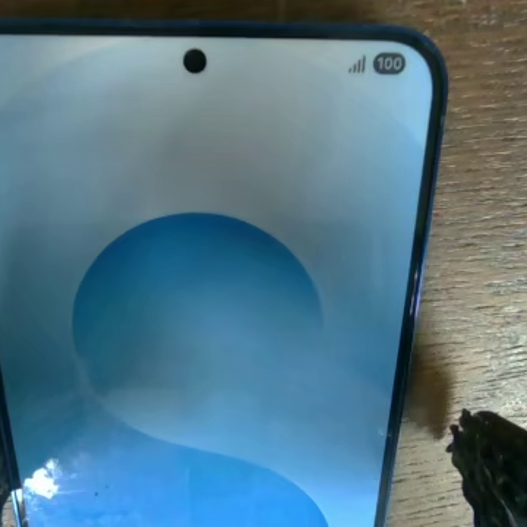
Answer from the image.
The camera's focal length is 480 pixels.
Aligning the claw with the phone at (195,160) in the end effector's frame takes 0.7 cm to the left and 5.4 cm up.
